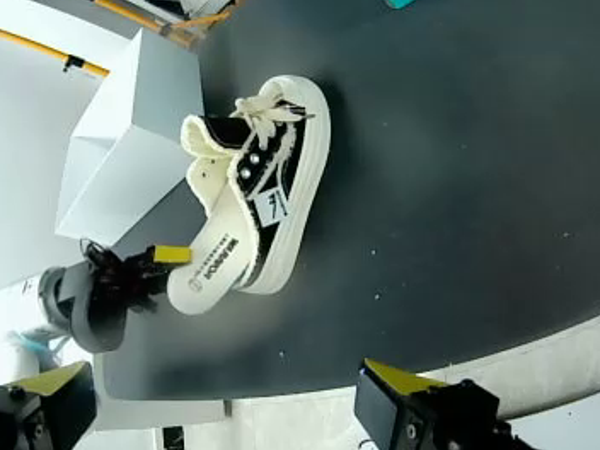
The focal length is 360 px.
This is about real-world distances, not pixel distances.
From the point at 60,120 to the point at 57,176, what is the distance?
0.328 meters

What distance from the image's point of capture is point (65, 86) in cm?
156.0

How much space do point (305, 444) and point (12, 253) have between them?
1425 mm

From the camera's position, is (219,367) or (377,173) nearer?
(377,173)

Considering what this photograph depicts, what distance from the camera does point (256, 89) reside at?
0.516 meters

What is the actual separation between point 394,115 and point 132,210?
504mm

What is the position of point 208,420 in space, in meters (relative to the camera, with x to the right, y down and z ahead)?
(-0.342, 0.793, 1.273)

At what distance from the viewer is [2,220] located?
3.843 feet

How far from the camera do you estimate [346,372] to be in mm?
315

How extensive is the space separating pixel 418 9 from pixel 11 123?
1797mm

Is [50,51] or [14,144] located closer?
[50,51]

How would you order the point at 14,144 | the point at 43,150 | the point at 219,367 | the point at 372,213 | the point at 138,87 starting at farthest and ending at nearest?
1. the point at 43,150
2. the point at 14,144
3. the point at 138,87
4. the point at 219,367
5. the point at 372,213

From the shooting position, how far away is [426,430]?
6.8cm

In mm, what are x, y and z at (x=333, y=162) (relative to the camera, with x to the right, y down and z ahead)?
(37, -67, 388)

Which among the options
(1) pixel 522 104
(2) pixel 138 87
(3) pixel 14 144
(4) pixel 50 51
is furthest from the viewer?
(3) pixel 14 144

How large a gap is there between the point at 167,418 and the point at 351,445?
2.200 ft

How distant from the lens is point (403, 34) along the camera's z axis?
14.25 inches

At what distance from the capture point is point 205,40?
0.680 m

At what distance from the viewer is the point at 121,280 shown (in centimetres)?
36.9

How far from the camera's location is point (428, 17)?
0.342m

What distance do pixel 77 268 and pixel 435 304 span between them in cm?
38.8

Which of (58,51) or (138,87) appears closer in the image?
(138,87)

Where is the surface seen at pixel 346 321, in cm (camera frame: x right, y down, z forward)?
(4.6, 8.9, 33.0)
